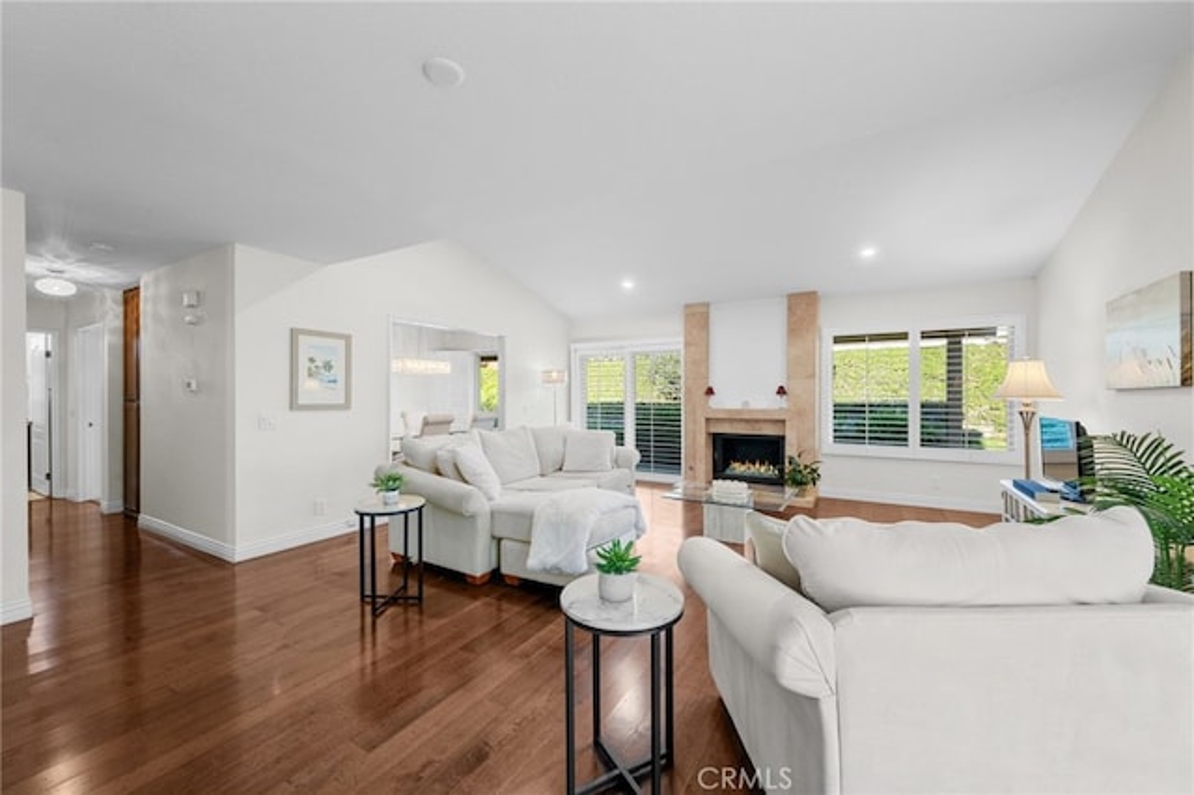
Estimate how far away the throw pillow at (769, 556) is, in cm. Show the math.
Endpoints: (747, 513), (801, 591)
Actual size ≈ 30.0 cm
Apparent size = √((801 − 747)² + (591 − 513)²) = 95 px
Focal length ≈ 490 px
Depth = focal length × actual size / apparent size = 490 × 30.0 / 95 = 154.7 cm
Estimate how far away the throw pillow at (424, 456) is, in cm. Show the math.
Endpoints: (401, 442), (447, 442)
Actual size ≈ 34.0 cm
Apparent size = 447 − 401 = 46 px
Depth = focal length × actual size / apparent size = 490 × 34.0 / 46 = 362.2 cm
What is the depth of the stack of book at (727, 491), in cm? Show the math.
Endpoints: (710, 490), (750, 494)
Actual size ≈ 33.1 cm
Apparent size = √((750 − 710)² + (494 − 490)²) = 40 px
Depth = focal length × actual size / apparent size = 490 × 33.1 / 40 = 405.5 cm
